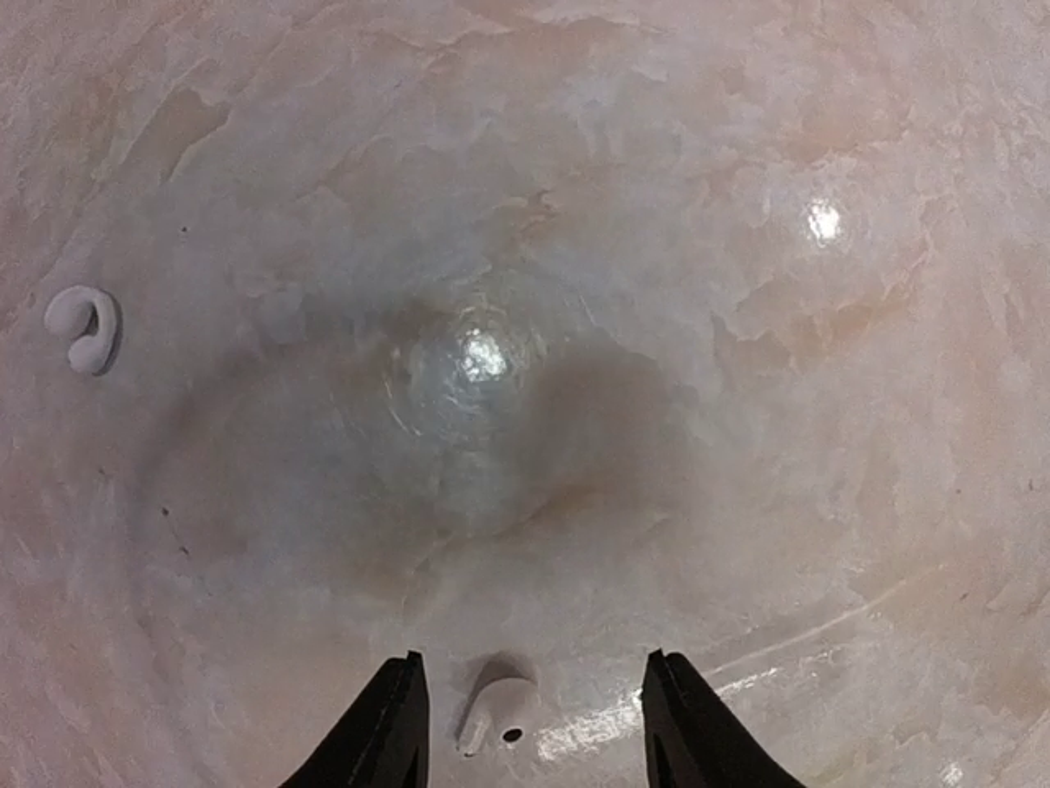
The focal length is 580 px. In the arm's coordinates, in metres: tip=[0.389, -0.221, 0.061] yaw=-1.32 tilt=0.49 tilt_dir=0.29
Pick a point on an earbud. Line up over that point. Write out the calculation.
Earbud: pixel (71, 311)
Where the gripper would land: (536, 594)
Gap right in the picture ≈ -0.144 m
Gap up in the picture ≈ 0.081 m
Picture right, in the arm's axes = (cos(yaw), sin(yaw)) = (cos(-1.32), sin(-1.32)) = (0.248, -0.969)
Picture up, in the arm's axes = (-sin(yaw), cos(yaw)) = (0.969, 0.248)
Move = gap right * picture right + gap up * picture up = -0.144 * (0.248, -0.969) + 0.081 * (0.969, 0.248) = (0.043, 0.160) m
Target = tip + move = (0.389, -0.221) + (0.043, 0.160) = (0.432, -0.061) m
Length of the move = sqrt(0.043^2 + 0.160^2) = 0.166 m
Lined up to begin with (within 0.02 m)? 0.166 >= 0.02, so no
